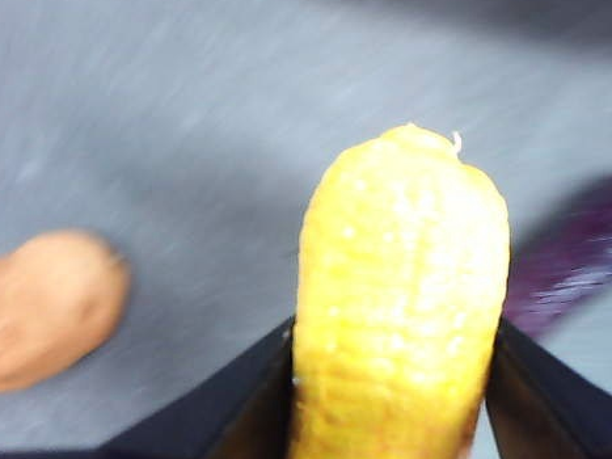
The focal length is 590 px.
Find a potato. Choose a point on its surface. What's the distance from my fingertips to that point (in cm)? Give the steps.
Where the fingertips would meet: pixel (392, 332), depth ≈ 13.3 cm
Potato: pixel (41, 310), depth ≈ 26.9 cm
Forward = object depth - fingertip depth = 26.9 - 13.3 = 13.6 cm
Right of the fingertips ≈ -15.8 cm
Down from the fingertips ≈ 1.7 cm
Total distance = √(forward² + right² + down²) = √(13.6² + (-15.8)² + 1.7²) = 20.9 cm
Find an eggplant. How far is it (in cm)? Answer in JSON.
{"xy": [599, 243], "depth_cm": 27.1}
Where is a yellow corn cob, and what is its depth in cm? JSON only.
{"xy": [402, 331], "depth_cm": 9.9}
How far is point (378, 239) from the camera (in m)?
0.098
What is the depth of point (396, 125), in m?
0.341
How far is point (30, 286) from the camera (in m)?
0.270
